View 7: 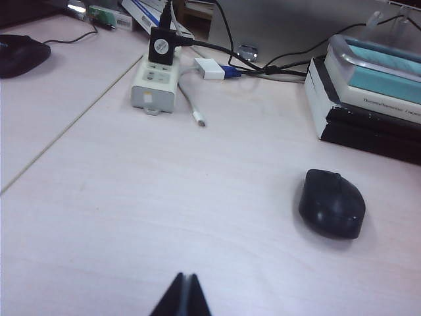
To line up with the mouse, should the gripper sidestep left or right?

Right

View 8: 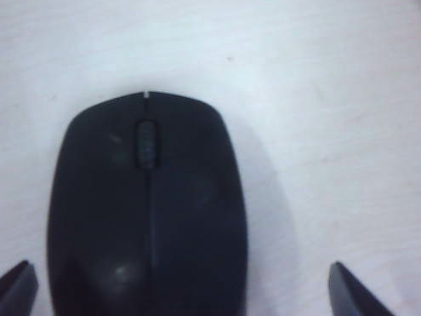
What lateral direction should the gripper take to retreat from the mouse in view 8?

Right

